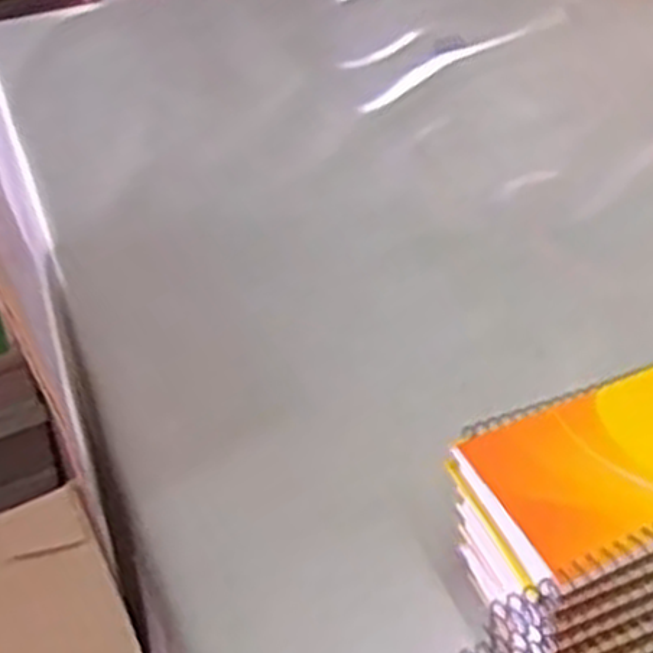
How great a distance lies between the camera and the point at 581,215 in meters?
0.736

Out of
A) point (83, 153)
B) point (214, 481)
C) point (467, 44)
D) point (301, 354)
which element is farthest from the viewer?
point (467, 44)

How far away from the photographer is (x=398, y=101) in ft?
2.944

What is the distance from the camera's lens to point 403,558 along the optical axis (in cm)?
52.9

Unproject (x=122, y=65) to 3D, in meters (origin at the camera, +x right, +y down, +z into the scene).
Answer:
(-0.175, -0.224, 0.934)

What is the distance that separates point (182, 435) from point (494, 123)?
39.6cm

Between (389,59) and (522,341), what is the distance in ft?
1.310

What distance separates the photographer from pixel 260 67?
92.6 cm

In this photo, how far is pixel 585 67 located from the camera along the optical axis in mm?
924

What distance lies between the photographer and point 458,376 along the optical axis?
621 millimetres

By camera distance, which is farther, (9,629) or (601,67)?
(601,67)

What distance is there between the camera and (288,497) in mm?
565

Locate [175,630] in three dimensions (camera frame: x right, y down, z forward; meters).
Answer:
(-0.066, 0.133, 0.513)

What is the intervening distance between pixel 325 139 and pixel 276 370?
27.1 centimetres

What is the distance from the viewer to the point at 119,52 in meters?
0.964

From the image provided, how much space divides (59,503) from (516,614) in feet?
0.737

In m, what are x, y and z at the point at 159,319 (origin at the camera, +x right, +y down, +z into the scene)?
(-0.106, -0.006, 0.717)

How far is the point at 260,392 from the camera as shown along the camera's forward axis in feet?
2.081

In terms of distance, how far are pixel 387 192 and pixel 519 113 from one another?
15.9 cm

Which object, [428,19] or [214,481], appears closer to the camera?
[214,481]

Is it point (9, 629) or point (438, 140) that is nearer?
point (9, 629)

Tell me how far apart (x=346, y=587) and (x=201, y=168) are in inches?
16.13

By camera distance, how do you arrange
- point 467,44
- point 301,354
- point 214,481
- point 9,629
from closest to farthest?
point 9,629 < point 214,481 < point 301,354 < point 467,44
